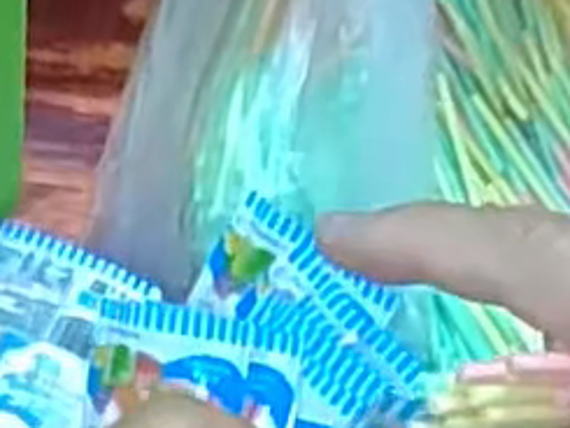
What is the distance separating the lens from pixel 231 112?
51.5 cm

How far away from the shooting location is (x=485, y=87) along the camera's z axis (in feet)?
1.704

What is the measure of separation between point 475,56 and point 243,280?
0.116 metres

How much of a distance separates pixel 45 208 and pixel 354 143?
0.505ft

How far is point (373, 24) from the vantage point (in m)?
0.467

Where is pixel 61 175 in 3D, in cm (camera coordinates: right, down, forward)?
(-9.1, -1.6, 58.7)

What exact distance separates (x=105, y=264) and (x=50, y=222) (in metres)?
0.047

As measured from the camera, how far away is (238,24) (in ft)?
1.651

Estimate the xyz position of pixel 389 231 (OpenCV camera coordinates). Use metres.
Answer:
(0.019, 0.003, 0.268)

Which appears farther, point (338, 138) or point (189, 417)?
point (338, 138)

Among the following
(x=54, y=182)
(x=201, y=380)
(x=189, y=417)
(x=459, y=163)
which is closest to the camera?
(x=189, y=417)

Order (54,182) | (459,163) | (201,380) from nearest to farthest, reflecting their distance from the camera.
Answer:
(201,380)
(459,163)
(54,182)

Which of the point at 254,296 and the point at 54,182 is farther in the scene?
the point at 54,182

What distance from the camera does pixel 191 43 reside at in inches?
20.02

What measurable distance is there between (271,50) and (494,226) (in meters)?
0.256

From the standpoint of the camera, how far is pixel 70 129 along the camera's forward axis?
1.971 ft

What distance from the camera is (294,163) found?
496mm

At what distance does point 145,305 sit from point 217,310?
0.127 feet

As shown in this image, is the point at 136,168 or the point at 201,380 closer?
the point at 201,380

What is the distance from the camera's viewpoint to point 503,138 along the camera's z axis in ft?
1.702

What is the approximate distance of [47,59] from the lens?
0.619 metres

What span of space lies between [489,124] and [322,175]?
68mm

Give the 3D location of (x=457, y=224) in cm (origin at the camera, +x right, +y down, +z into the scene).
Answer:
(3.0, 0.2, 26.0)
